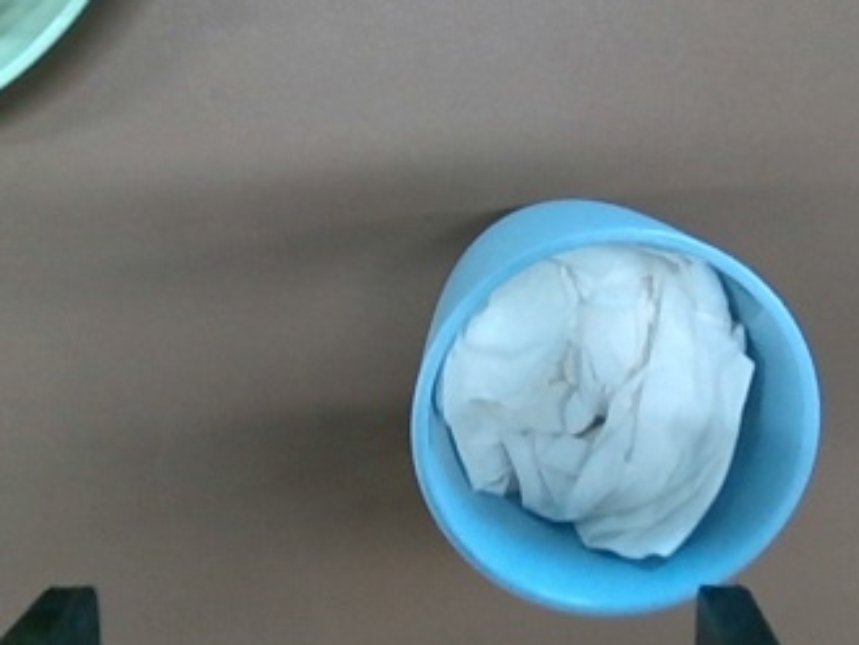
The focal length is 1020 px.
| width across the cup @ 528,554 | 80 mm |
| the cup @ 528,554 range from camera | 214 mm |
